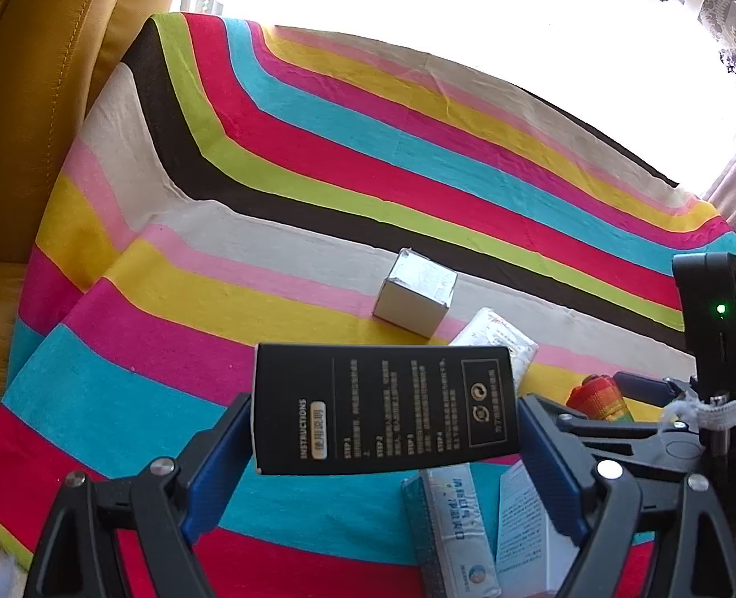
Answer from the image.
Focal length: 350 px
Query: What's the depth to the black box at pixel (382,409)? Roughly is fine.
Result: Roughly 4 inches.
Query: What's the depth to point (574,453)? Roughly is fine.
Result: Roughly 3 inches.
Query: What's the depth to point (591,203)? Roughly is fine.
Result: Roughly 18 inches.
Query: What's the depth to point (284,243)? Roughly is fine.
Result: Roughly 11 inches.
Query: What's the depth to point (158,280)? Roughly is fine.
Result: Roughly 8 inches.
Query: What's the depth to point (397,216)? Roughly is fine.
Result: Roughly 13 inches.
